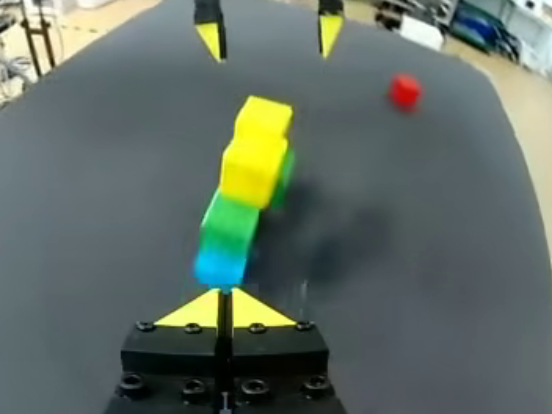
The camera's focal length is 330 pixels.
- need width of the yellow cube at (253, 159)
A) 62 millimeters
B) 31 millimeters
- B) 31 millimeters
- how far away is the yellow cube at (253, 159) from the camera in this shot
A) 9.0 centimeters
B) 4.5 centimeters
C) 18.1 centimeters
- C) 18.1 centimeters
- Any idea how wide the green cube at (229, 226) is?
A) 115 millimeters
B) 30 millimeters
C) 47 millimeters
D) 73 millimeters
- B) 30 millimeters
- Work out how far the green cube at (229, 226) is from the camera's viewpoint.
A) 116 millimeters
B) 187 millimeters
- B) 187 millimeters
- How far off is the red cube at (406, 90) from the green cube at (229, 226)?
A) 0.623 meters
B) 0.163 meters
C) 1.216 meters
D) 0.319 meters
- D) 0.319 meters
